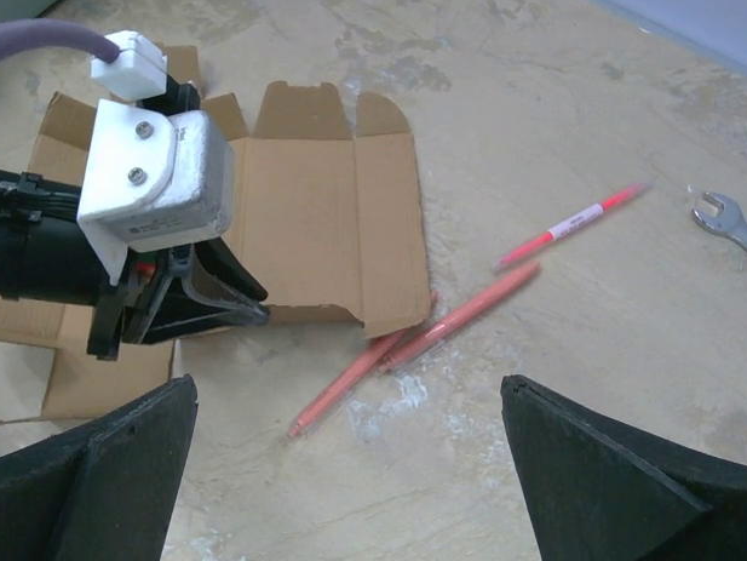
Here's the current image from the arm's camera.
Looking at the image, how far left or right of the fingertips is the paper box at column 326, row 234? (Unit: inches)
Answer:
Close to 0.8 in left.
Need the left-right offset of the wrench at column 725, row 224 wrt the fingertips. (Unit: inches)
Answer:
11.2 in right, more or less.
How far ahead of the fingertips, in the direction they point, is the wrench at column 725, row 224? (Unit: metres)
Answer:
About 0.220 m, forward only.
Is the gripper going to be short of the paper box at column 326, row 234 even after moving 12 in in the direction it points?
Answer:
nope
